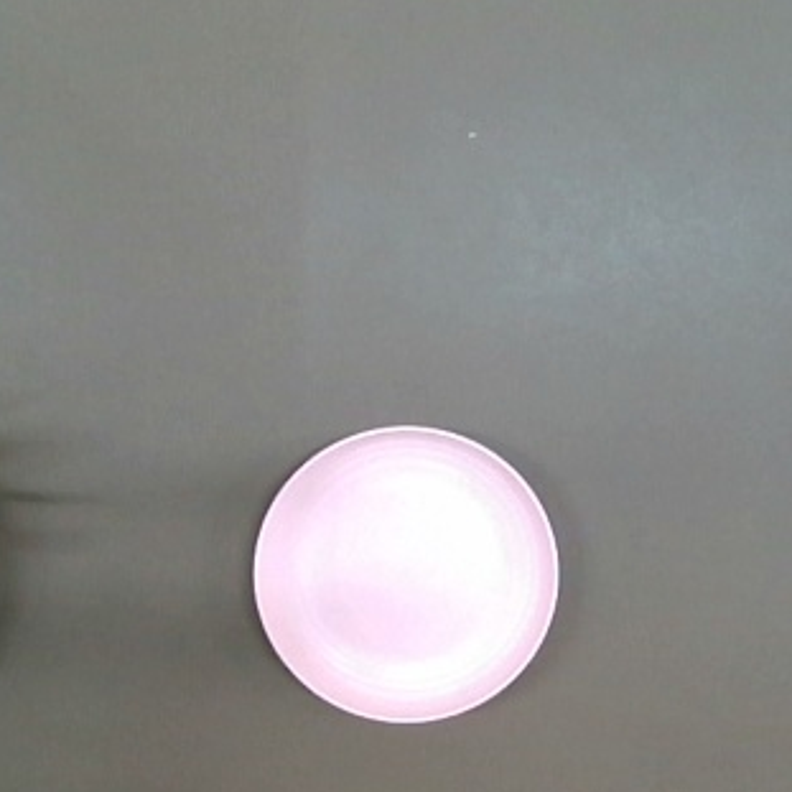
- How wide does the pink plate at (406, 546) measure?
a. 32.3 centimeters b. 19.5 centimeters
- b
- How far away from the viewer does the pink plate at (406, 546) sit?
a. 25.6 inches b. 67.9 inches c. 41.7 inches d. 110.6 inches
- a
